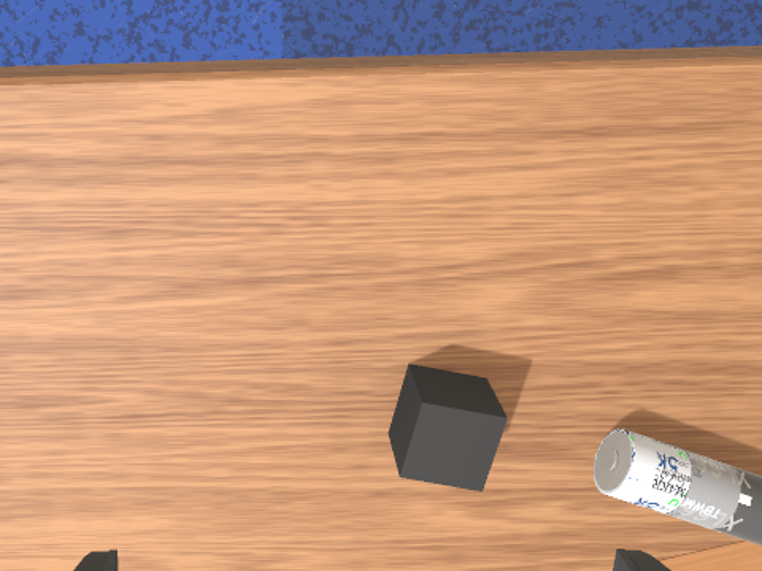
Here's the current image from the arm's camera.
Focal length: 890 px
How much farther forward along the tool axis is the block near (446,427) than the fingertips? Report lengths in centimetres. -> About 13.1 centimetres along the axis.
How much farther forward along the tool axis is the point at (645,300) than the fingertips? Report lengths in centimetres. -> About 15.4 centimetres along the axis.
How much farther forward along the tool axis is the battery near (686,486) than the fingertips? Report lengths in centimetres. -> About 13.5 centimetres along the axis.
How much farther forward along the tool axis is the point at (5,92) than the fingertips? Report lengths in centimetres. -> About 15.6 centimetres along the axis.
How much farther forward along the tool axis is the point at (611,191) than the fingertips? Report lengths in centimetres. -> About 15.4 centimetres along the axis.
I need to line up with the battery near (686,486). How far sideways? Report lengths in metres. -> That's 0.117 metres right.
